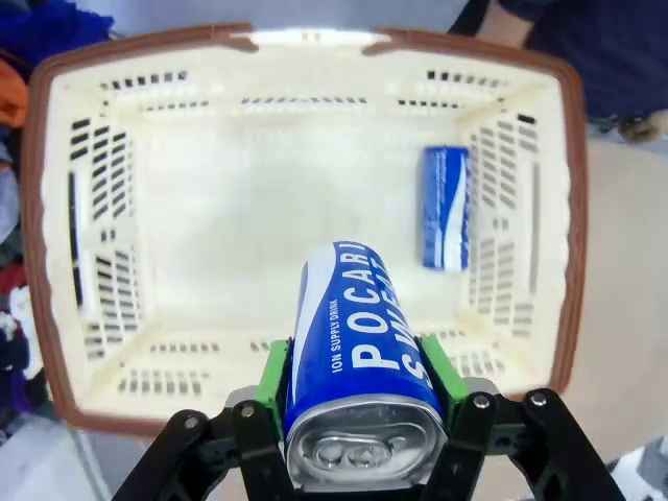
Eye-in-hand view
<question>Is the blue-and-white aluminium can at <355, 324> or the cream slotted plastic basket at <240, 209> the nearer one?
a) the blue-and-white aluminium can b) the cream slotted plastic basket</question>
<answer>a)</answer>
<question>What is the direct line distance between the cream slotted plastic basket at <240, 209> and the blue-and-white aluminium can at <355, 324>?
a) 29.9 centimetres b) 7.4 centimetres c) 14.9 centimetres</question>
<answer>a)</answer>
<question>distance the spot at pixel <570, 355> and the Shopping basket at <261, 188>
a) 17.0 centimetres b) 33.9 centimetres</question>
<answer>b)</answer>
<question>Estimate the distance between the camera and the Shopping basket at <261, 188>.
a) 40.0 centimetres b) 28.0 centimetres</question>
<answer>a)</answer>
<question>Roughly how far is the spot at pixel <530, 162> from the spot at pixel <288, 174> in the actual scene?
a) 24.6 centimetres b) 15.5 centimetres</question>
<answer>a)</answer>
